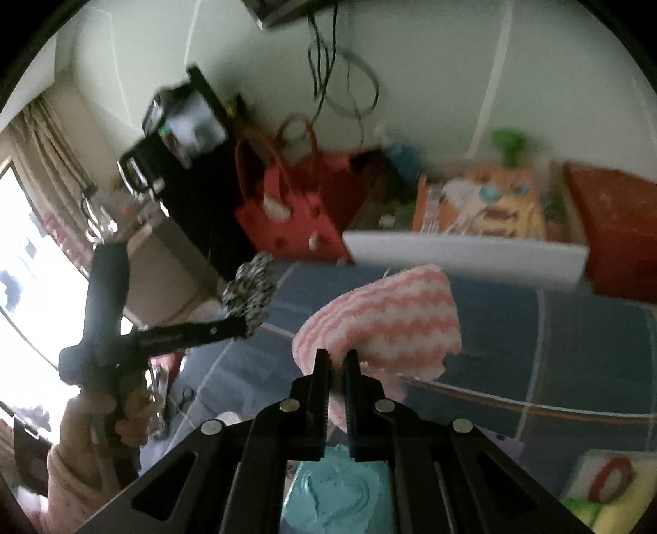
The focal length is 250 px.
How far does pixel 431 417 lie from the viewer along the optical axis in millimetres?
219

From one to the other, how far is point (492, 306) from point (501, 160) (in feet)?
1.321

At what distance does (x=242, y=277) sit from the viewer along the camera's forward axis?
245 mm

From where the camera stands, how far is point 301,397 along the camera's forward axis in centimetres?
8.5

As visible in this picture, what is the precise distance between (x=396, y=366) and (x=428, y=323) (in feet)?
0.092

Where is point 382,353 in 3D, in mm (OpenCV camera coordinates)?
(24, 32, 121)

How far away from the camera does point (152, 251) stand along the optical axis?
722mm

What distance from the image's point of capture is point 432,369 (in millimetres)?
135

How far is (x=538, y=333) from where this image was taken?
216 millimetres

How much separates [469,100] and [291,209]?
461 millimetres

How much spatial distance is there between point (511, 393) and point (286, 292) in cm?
38.4

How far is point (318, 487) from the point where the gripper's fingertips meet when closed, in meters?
0.110

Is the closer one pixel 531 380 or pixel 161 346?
pixel 161 346

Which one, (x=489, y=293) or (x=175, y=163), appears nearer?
(x=489, y=293)

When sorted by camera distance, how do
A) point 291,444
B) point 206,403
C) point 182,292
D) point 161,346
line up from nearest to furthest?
point 291,444 < point 161,346 < point 206,403 < point 182,292

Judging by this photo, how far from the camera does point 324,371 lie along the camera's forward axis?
0.330ft

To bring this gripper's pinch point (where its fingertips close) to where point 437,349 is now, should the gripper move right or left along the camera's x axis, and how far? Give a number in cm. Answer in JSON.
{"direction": "right", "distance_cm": 5.6}

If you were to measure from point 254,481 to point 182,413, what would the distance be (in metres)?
0.422

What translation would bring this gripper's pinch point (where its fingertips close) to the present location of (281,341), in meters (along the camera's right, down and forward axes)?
(-0.079, 0.043, 0.244)

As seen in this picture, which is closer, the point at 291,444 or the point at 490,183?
the point at 291,444

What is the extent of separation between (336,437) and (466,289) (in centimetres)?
24.6

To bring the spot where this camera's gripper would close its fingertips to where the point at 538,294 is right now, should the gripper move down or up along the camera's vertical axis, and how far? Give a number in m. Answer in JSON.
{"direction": "up", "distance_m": 0.031}

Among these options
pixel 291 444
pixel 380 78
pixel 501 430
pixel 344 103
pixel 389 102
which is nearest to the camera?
pixel 291 444

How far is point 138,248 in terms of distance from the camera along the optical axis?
0.683m

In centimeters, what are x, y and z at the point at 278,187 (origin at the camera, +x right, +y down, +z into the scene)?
(-11.0, -20.5, 46.7)

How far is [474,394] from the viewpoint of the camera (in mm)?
213

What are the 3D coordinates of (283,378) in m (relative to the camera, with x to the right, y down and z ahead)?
(-0.068, 0.121, 0.326)
